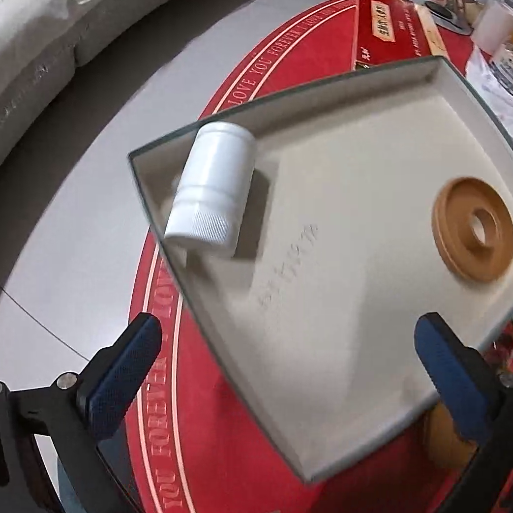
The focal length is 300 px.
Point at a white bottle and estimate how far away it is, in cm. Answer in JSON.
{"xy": [212, 189], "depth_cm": 15.4}
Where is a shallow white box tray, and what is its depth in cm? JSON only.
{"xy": [345, 169], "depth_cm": 21.0}
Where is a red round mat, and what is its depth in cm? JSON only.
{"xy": [246, 460], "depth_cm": 14.1}
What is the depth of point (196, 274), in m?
0.17
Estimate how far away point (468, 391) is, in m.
0.07
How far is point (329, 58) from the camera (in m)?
0.29
